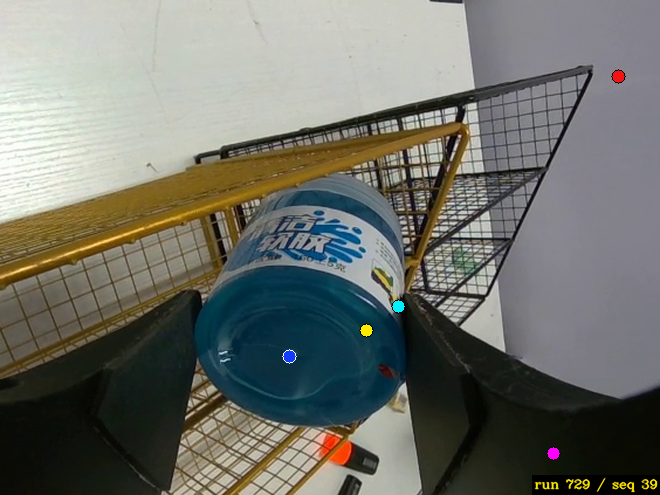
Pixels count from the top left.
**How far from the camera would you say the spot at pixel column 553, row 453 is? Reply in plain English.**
It's 5.4 centimeters away.

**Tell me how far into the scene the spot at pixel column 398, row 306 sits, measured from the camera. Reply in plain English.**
13.6 centimeters.

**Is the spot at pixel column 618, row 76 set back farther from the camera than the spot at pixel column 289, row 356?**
yep

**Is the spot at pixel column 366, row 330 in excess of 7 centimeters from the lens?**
yep

